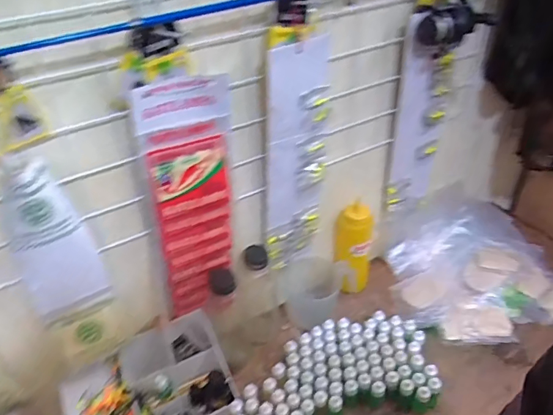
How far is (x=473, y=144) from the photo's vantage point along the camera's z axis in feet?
3.015

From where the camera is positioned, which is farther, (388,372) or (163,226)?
(388,372)

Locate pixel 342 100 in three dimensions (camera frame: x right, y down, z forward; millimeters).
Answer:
(100, -160, 688)

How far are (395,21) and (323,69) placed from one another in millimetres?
162

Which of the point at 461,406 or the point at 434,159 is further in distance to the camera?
the point at 434,159

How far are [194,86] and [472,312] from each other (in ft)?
2.053

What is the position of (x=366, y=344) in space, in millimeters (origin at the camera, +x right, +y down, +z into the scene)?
(146, 224, 747)

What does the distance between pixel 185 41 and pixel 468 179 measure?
0.711m

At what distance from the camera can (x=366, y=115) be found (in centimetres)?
74.4

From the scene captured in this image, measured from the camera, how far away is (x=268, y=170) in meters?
0.669

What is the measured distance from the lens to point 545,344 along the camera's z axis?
777 mm

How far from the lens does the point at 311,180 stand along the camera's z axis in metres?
0.717

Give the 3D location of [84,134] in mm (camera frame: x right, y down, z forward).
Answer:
(-216, -82, 516)

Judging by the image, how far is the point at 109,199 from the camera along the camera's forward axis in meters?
0.566

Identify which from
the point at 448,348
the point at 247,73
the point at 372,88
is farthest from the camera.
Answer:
the point at 448,348

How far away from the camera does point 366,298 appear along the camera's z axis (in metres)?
0.880

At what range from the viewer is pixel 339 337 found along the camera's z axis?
0.759 metres

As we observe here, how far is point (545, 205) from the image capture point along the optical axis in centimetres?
102.1

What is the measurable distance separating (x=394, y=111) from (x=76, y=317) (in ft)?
1.855

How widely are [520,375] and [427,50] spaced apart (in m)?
0.527

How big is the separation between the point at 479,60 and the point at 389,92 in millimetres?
164

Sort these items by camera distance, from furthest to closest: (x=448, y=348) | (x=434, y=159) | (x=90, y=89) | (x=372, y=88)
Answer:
(x=434, y=159)
(x=448, y=348)
(x=372, y=88)
(x=90, y=89)
